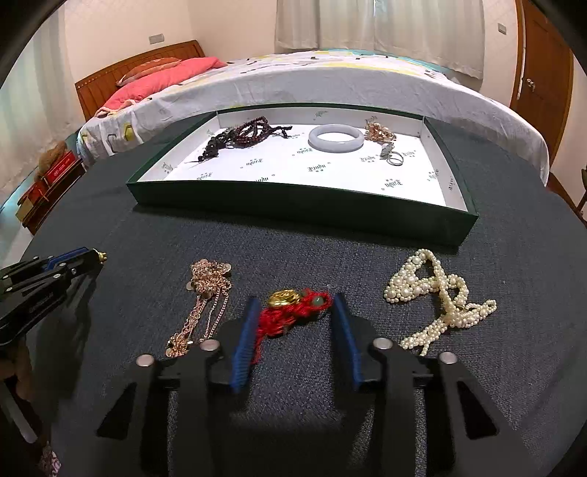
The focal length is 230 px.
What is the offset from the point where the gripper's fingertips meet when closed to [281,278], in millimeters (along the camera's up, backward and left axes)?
(16, -12, 10)

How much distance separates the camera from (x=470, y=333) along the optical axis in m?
0.101

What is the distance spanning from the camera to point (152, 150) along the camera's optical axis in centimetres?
33.5

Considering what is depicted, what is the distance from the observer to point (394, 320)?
4.57 inches

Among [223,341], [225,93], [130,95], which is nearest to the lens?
[223,341]

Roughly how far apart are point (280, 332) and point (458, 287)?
11.6 cm

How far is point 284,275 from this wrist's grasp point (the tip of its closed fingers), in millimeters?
24

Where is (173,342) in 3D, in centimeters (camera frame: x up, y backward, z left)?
(-5.8, -11.2, 7.4)

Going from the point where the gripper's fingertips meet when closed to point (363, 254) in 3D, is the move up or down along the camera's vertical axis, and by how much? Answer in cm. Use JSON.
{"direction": "up", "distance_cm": 3.1}

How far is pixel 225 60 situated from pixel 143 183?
218.2 cm

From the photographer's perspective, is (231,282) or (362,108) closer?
(231,282)

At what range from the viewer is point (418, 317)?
0.377 ft

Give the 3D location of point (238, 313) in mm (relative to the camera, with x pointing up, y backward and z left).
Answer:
(-41, -129, 35)

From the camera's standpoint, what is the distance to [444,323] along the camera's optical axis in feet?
0.340

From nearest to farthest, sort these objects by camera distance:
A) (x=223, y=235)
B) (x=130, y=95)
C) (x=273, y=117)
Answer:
(x=223, y=235) < (x=273, y=117) < (x=130, y=95)

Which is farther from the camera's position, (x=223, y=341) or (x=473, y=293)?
(x=473, y=293)

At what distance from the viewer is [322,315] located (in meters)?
0.124

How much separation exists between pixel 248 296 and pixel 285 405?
0.228 ft

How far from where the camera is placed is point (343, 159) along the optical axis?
22.4 centimetres

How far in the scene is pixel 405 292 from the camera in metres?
0.119

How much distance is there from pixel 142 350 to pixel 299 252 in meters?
0.130

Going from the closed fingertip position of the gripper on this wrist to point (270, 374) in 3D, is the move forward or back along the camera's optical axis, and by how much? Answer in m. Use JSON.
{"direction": "back", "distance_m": 0.025}

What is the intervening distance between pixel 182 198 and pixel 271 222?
3.44 inches

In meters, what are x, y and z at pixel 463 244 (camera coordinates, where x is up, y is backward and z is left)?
(0.001, -0.143, -0.132)

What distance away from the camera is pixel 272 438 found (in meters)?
0.081

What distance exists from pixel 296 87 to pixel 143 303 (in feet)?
1.655

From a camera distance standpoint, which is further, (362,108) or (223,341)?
(362,108)
